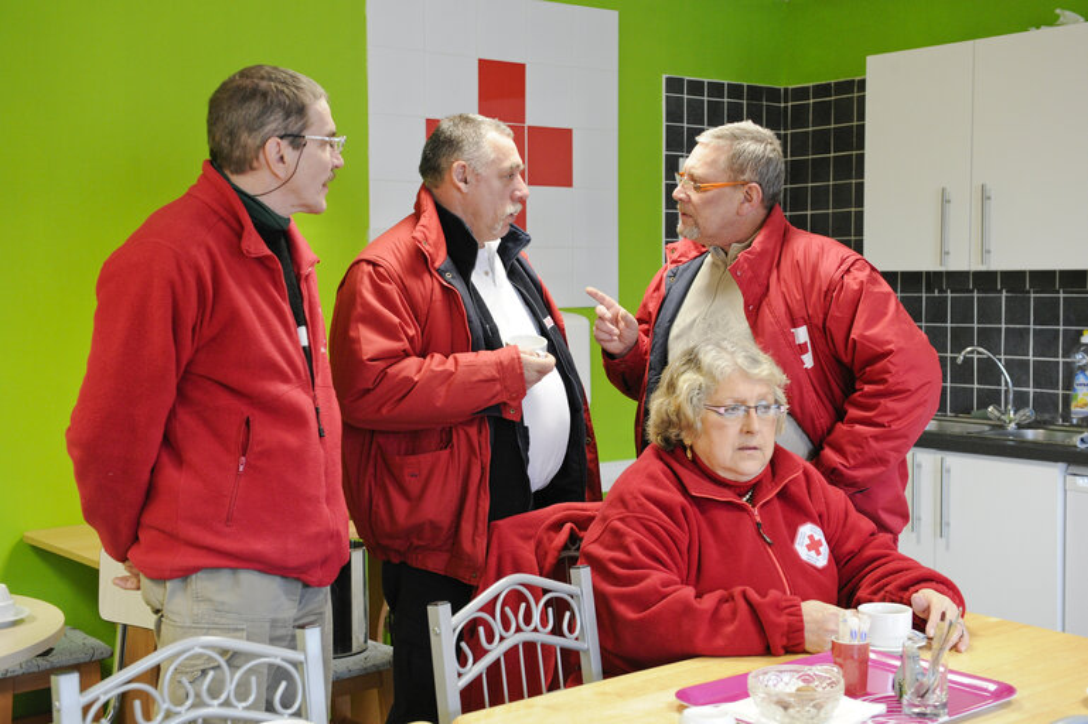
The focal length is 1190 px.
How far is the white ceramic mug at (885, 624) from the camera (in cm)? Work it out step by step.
Edge pixels: (857, 609), (911, 609)
Real size ≈ 9.0 cm
Size in the image = 911 - 857 = 54 px
Distance = focal length * real size / size in the image = 1190 * 9.0 / 54 = 198.3 cm
